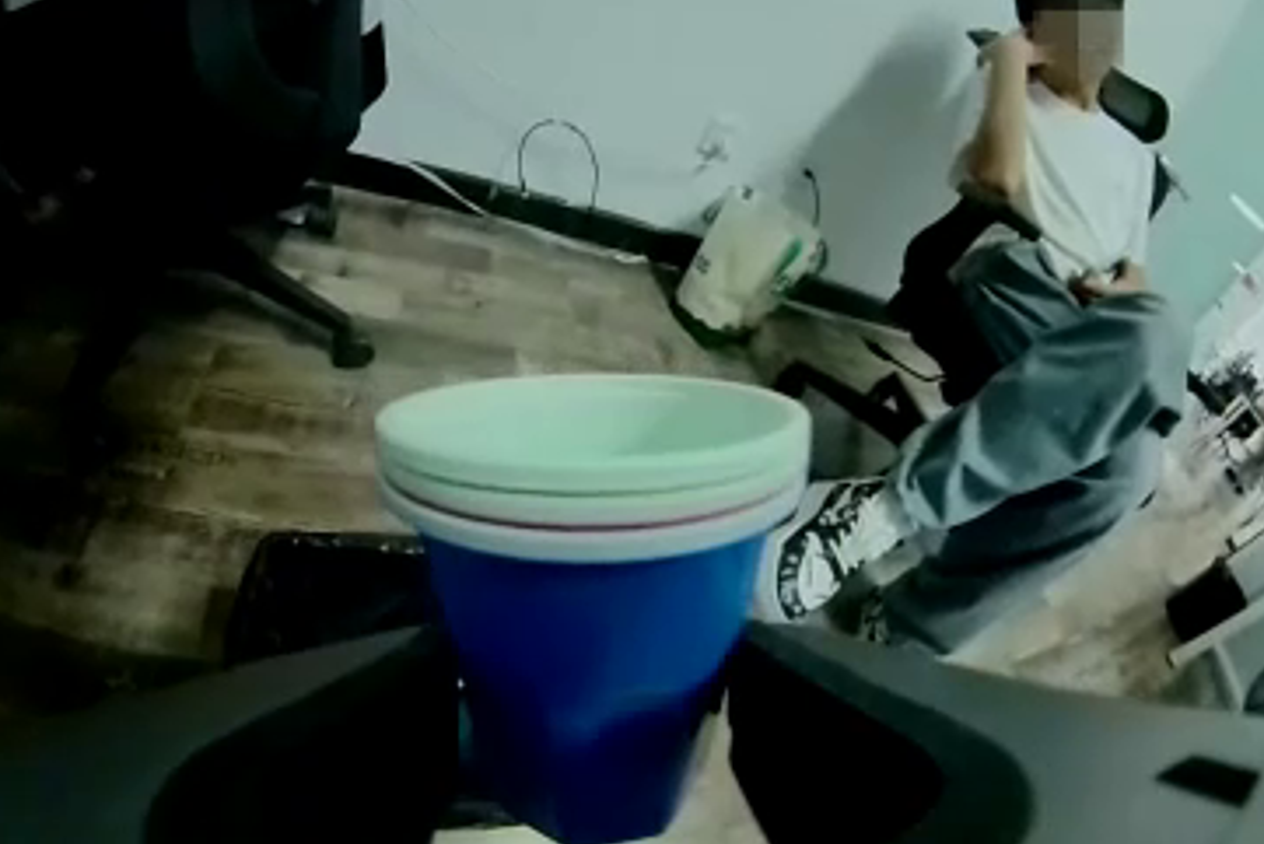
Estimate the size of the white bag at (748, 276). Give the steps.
Actual span ≈ 30.9 cm
Edge pixels: (721, 333), (783, 207)
Span in pixels = sqrt((783 - 721)^2 + (333 - 207)^2) = 140 px
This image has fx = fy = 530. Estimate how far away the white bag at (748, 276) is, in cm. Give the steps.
Depth = focal length * actual span / span in pixels = 530 * 30.9 / 140 = 117.0 cm
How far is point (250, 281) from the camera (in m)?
0.719
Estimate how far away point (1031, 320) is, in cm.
65.4
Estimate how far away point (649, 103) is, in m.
1.083
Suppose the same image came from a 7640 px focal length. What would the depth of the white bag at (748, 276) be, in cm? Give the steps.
Depth = focal length * actual span / span in pixels = 7640 * 30.9 / 140 = 1686.3 cm
